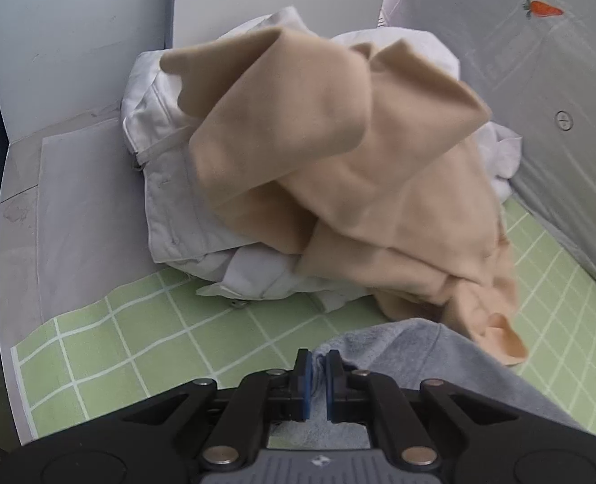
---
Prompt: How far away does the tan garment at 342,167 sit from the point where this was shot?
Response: 6.5 in

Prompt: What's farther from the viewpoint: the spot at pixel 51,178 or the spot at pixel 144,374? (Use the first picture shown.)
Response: the spot at pixel 51,178

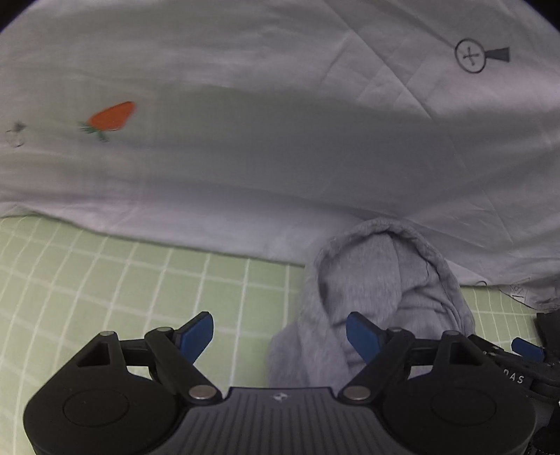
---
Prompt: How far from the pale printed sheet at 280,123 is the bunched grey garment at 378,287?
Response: 5.6 in

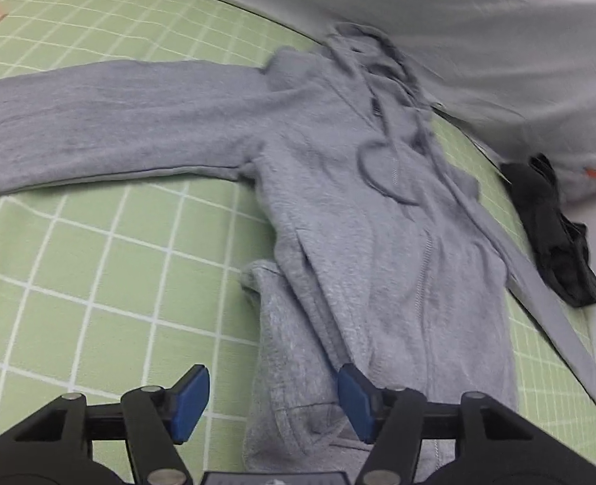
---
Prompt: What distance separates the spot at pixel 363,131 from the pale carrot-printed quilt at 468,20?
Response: 13.9 in

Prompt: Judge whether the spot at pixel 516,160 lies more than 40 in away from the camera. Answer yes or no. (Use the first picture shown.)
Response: no

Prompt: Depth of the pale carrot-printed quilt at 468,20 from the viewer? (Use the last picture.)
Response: 19.1 in

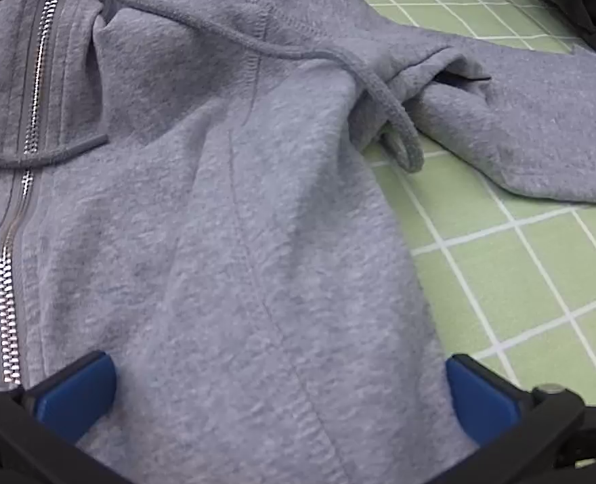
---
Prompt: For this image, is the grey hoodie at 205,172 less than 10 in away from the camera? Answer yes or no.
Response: yes

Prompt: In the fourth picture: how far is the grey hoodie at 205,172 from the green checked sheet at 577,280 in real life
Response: 6.2 in

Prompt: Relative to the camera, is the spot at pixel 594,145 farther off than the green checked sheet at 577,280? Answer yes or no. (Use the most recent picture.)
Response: yes

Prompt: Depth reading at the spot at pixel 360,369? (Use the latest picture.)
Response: 4.6 in

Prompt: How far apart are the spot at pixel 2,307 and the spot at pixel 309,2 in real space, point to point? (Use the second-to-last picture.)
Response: 22.8 in

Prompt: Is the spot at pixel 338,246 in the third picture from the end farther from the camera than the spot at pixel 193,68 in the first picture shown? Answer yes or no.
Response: yes

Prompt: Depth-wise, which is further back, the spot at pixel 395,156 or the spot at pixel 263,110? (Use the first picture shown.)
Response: the spot at pixel 395,156

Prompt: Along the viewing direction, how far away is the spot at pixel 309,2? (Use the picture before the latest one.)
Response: 19.6 in

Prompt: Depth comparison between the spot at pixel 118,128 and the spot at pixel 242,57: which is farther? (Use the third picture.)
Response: the spot at pixel 242,57

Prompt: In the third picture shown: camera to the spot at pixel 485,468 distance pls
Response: 2.1 in

